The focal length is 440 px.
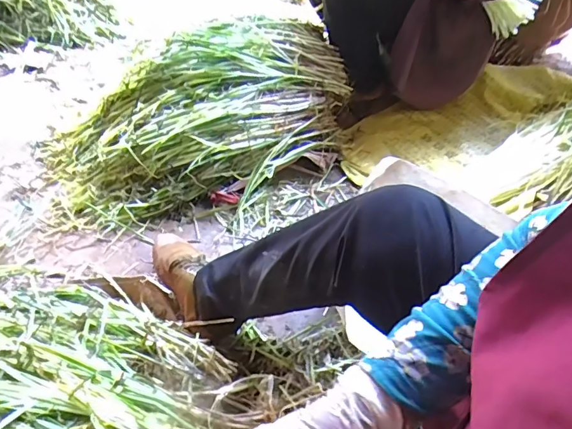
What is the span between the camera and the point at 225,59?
1.024 m

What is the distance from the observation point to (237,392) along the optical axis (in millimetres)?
701

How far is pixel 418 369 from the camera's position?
342 millimetres

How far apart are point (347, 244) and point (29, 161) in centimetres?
94.3

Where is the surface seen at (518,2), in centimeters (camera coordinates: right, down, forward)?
(53.7, -49.0, 101.8)

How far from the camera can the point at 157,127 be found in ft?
3.212

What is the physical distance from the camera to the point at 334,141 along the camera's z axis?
43.77 inches

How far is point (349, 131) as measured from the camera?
1170 millimetres

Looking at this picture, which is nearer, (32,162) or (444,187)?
(444,187)

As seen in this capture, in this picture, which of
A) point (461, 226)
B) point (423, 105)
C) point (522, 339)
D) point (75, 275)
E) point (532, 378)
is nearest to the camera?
point (532, 378)

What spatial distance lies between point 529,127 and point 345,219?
86.1cm

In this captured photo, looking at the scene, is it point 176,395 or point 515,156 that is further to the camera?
point 515,156

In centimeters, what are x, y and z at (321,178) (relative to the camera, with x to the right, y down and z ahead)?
(8.7, -8.7, 108.1)

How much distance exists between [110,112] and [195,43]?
26.3 cm

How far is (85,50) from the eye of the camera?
56.97 inches

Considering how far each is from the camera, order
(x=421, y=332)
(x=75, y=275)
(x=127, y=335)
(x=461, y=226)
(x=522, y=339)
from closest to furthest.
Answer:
(x=522, y=339), (x=421, y=332), (x=461, y=226), (x=127, y=335), (x=75, y=275)

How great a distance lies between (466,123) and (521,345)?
1.125 meters

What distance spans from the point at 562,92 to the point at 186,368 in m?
1.323

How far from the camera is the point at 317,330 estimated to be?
0.792 m

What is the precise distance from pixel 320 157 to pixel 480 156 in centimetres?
42.4

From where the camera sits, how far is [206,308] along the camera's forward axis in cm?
73.4

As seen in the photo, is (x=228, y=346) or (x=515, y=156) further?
(x=515, y=156)

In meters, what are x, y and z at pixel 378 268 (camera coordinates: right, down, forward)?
(0.105, 0.061, 0.503)
